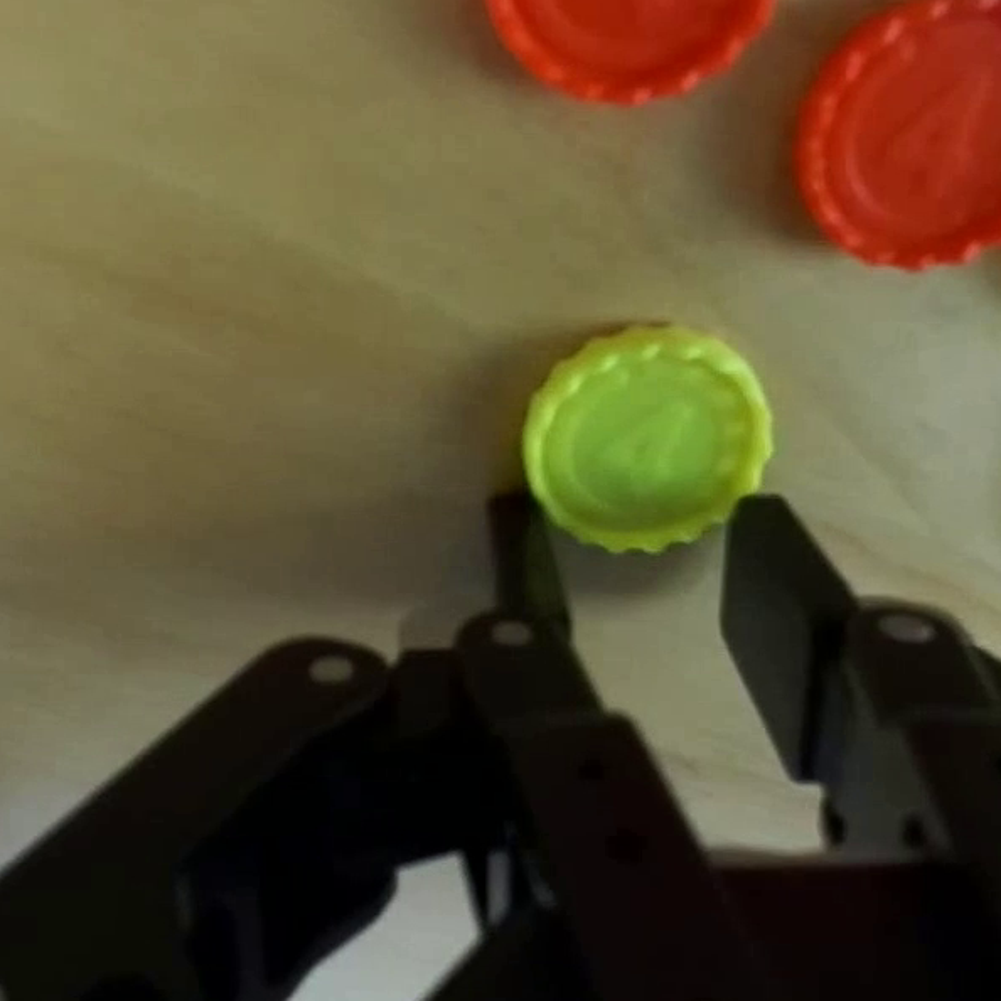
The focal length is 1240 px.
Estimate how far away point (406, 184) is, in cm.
14.4
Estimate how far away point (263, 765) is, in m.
0.105
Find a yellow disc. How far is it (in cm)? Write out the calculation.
Position in the image: (647, 435)
Endpoints: (521, 438), (772, 438)
Span in pixels = 772 - 521 = 251 px
Real span ~ 3.3 cm
Distance from the camera = focal length * real span / span in pixels = 1240 * 3.3 / 251 = 16.3 cm
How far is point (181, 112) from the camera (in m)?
0.138
